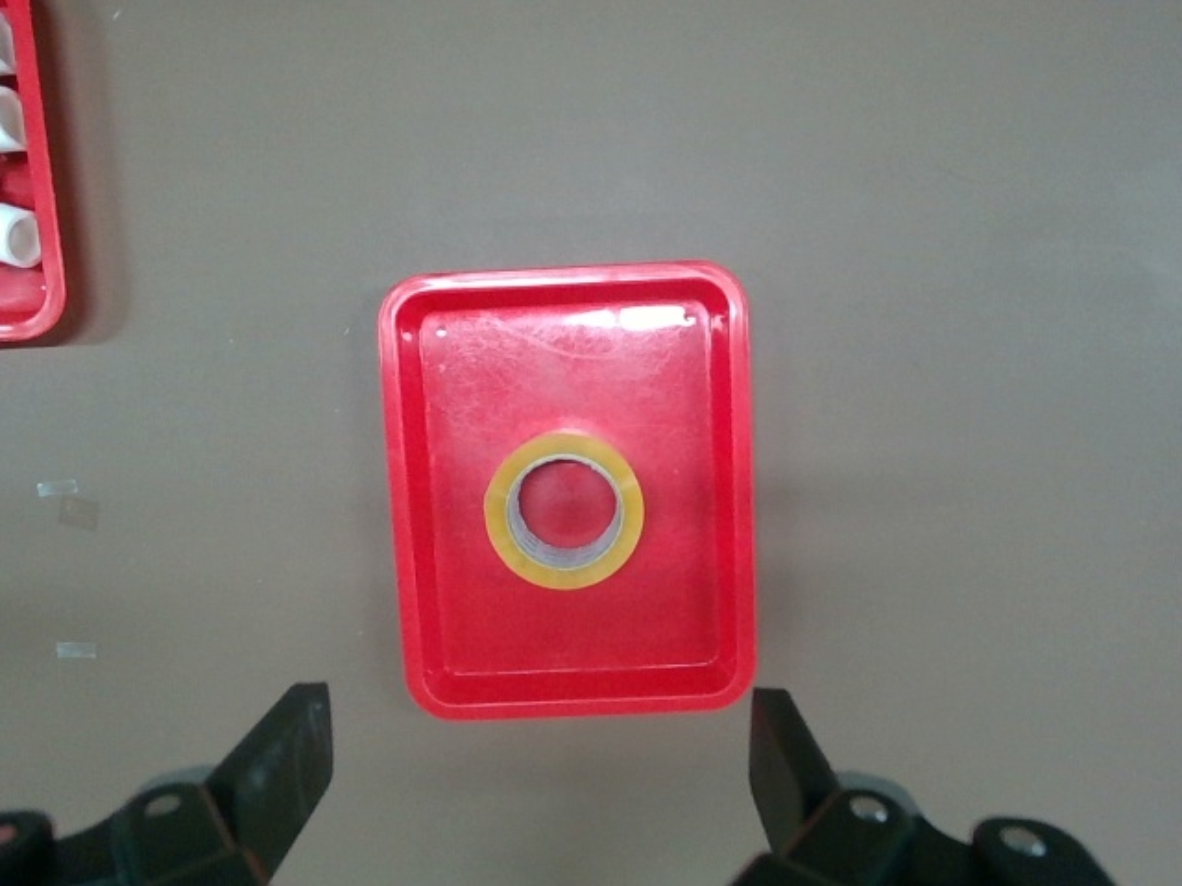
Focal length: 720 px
Operator: Which is more likely to get stuck when fed through a small hole, the tape or the tray at (464, 630)?
Robot: the tray
Operator: The tray at (464, 630) is bigger than the tape in real life: false or true?
Robot: true
